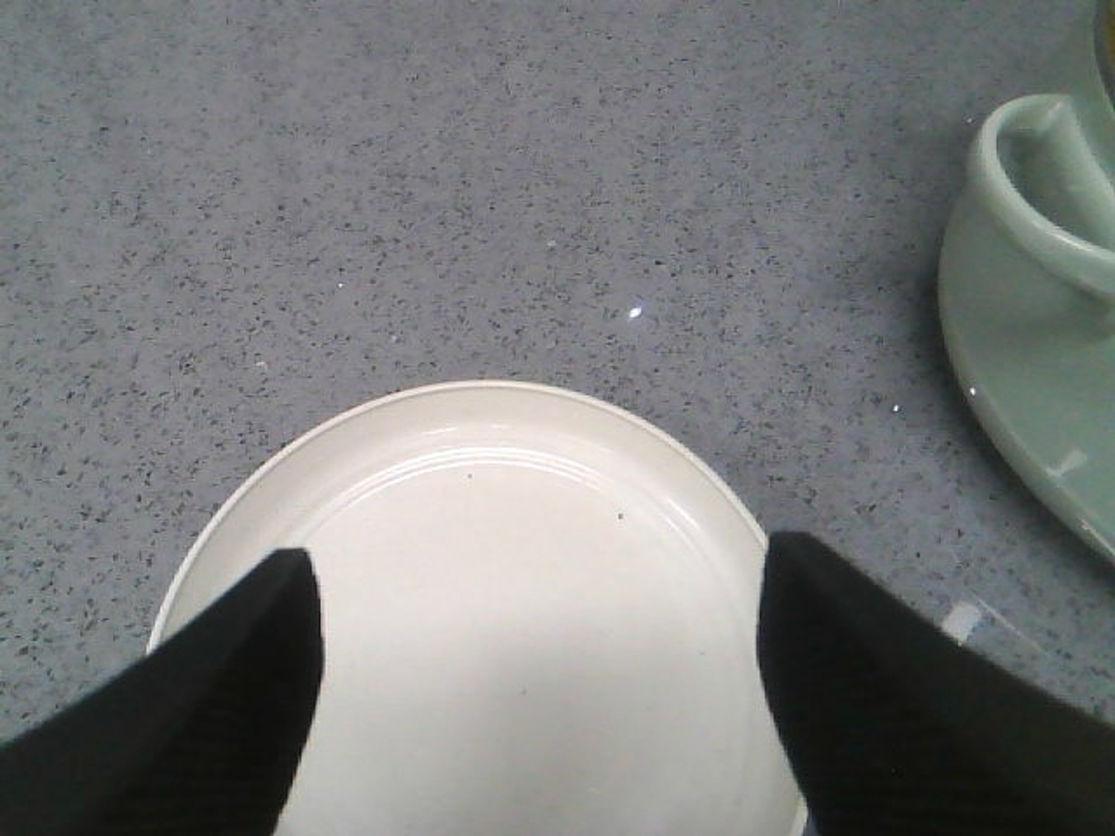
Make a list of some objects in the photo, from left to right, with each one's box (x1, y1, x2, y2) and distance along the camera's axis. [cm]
- white plate: [150, 381, 803, 836]; 28.8 cm
- light green cup: [939, 0, 1115, 557]; 26.6 cm
- light green saucer: [939, 195, 1115, 557]; 27.1 cm

